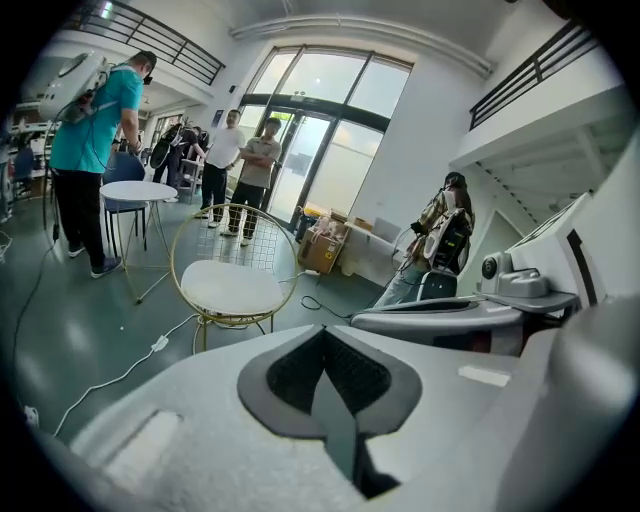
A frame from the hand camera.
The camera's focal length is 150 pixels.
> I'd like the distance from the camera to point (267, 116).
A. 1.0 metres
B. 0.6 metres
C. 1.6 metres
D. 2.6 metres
D
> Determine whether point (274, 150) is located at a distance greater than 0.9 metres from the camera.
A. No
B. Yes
B
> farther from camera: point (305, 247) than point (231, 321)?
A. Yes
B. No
A
